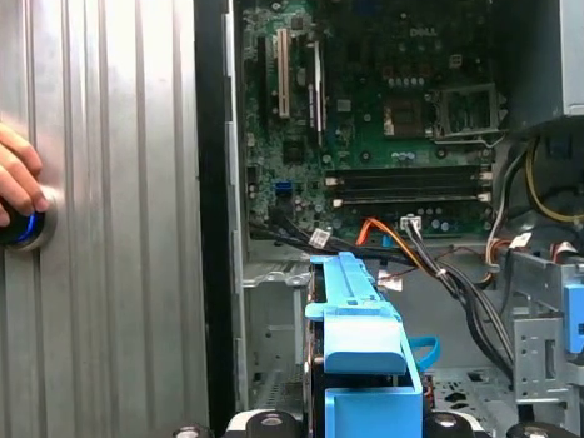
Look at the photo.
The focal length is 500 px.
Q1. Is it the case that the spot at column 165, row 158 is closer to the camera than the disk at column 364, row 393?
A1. no

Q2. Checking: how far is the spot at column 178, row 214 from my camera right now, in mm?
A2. 529

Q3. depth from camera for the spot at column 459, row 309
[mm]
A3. 509

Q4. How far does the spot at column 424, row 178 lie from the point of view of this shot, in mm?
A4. 477

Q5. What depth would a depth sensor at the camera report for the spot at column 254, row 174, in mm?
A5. 493

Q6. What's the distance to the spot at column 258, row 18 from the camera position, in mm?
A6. 493

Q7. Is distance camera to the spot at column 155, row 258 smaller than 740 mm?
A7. yes

